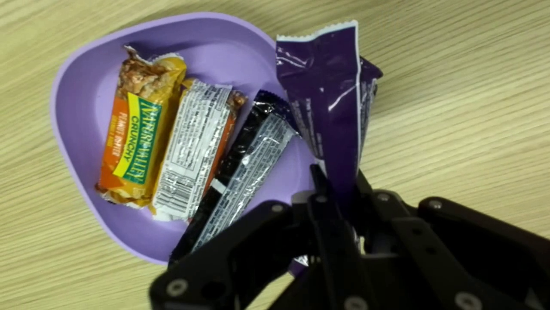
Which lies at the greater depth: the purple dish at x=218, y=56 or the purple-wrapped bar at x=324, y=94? the purple dish
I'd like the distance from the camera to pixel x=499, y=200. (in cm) 25.7 cm
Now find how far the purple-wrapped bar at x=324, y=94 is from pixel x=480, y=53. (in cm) 16.3 cm
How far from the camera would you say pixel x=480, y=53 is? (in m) 0.221 m
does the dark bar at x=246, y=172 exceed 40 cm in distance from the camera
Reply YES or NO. NO
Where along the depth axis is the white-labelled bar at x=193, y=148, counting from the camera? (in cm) 22.6 cm
